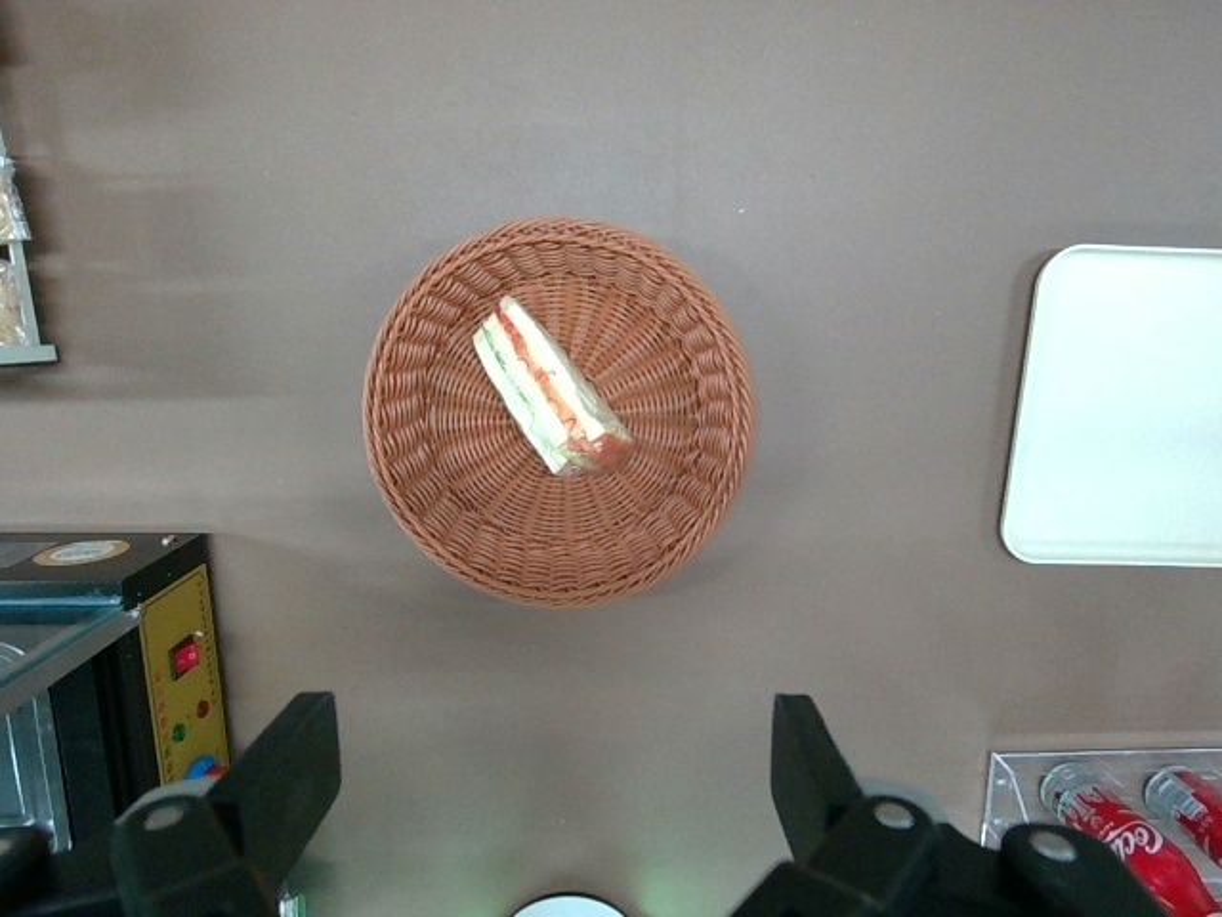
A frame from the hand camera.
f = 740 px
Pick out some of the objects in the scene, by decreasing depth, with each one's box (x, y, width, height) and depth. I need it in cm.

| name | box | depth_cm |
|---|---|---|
| red coca-cola bottle | [1041, 762, 181, 155] | 66.1 |
| white tray | [1001, 245, 221, 320] | 62.2 |
| brown wicker basket | [363, 218, 391, 390] | 60.0 |
| white rack | [0, 132, 57, 233] | 55.9 |
| wrapped sandwich | [474, 296, 160, 180] | 49.4 |

